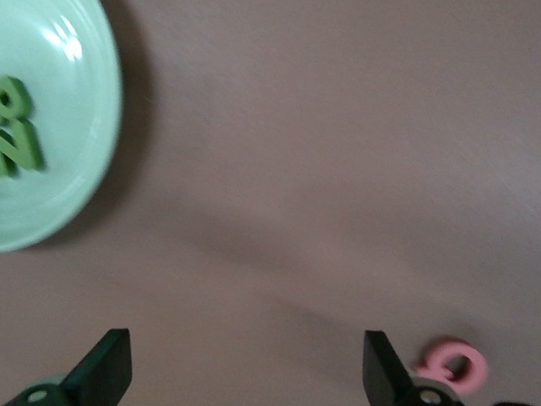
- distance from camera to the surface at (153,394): 27.6 cm
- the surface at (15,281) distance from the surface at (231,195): 16.8 cm
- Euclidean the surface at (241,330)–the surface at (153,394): 8.3 cm
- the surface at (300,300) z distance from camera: 25.0 cm
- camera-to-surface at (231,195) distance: 24.4 cm
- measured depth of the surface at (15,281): 27.5 cm
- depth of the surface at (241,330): 25.8 cm
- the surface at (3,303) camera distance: 27.9 cm
